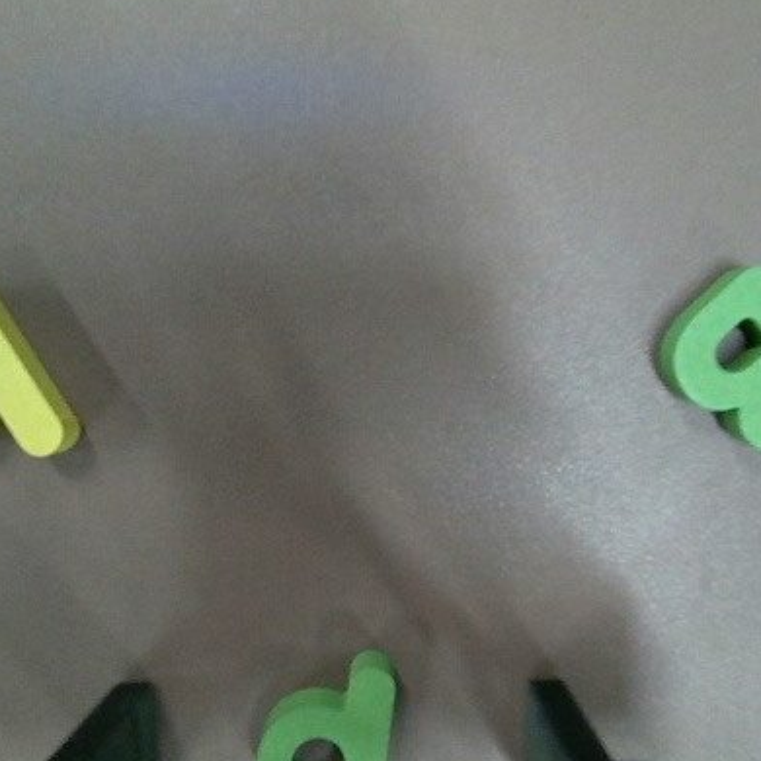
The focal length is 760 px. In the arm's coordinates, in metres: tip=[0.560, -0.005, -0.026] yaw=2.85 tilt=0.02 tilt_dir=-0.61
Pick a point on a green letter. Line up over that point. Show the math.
Green letter: pixel (750, 301)
Going straight down, the gripper lands at: (342, 701)
Offset right in the image: about 0.073 m
Offset up in the image: about 0.084 m
Image right, in the arm's axes = (cos(yaw), sin(yaw)) = (cos(2.85), sin(2.85)) = (-0.958, 0.287)
Image up, in the arm's axes = (-sin(yaw), cos(yaw)) = (-0.287, -0.958)
Move = offset right * image right + offset up * image up = 0.073 * (-0.958, 0.287) + 0.084 * (-0.287, -0.958) = (-0.094, -0.060) m
Goal = tip + move = (0.560, -0.005) + (-0.094, -0.060) = (0.466, -0.065) m
Distance to move = sqrt((-0.094)^2 + (-0.060)^2) = 0.112 m
Lined up before the move (within 0.02 m)? 0.112 >= 0.02, so no
